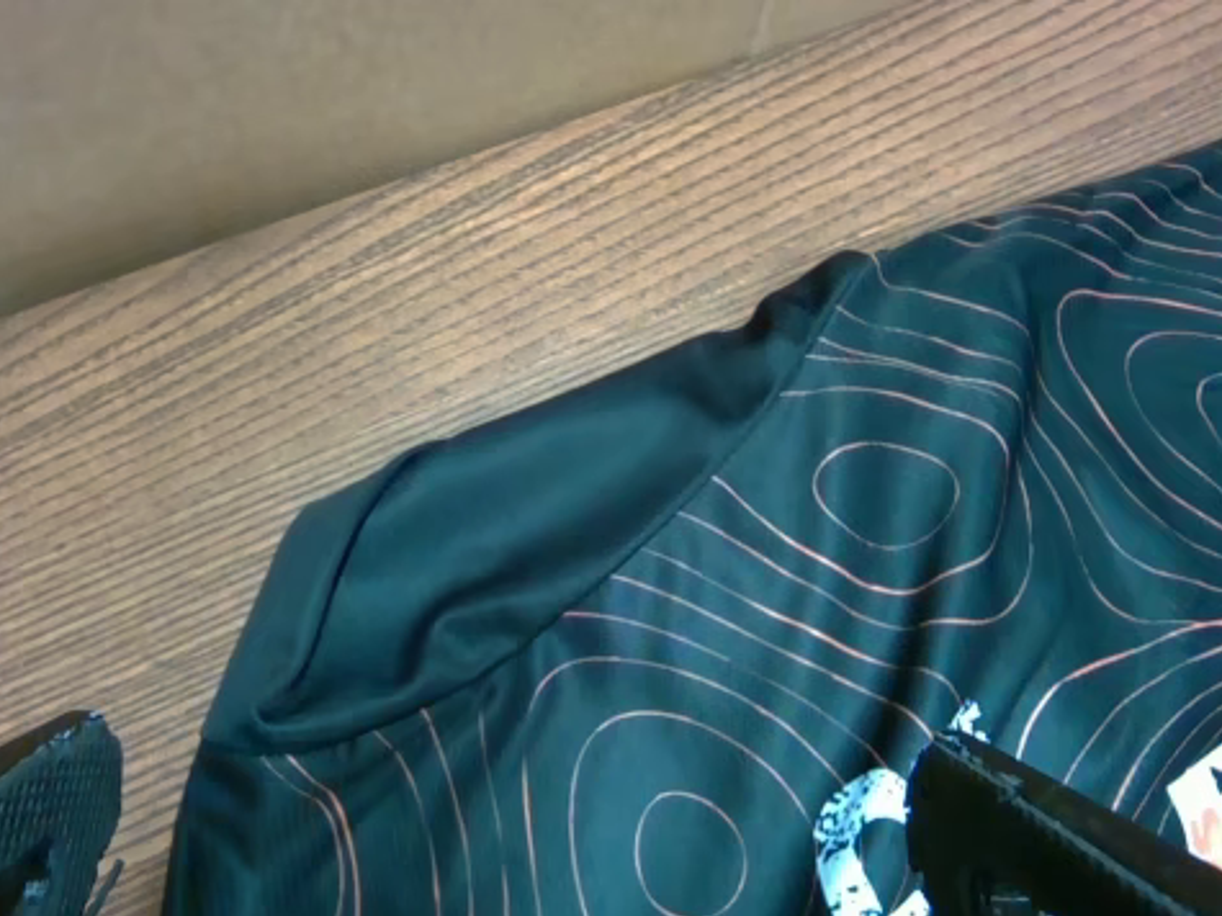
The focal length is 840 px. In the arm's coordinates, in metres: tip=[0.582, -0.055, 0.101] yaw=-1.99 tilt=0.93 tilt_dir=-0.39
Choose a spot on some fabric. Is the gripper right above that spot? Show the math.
Fabric: at (942, 505)
Where the gripper would land: (527, 822)
Error right in the picture ~ 0.102 m
Error up in the picture ~ 0.072 m
Picture right, in the arm's axes = (cos(yaw), sin(yaw)) = (cos(-1.99), sin(-1.99)) = (-0.407, -0.913)
Picture up, in the arm's axes = (-sin(yaw), cos(yaw)) = (0.913, -0.407)
Move = error right * picture right + error up * picture up = 0.102 * (-0.407, -0.913) + 0.072 * (0.913, -0.407) = (0.024, -0.122) m
Target = tip + move = (0.582, -0.055) + (0.024, -0.122) = (0.606, -0.177) m
Distance to move = sqrt(0.024**2 + (-0.122)**2) = 0.124 m
Lined up (within 0.02 m)? 0.124 >= 0.02, so no
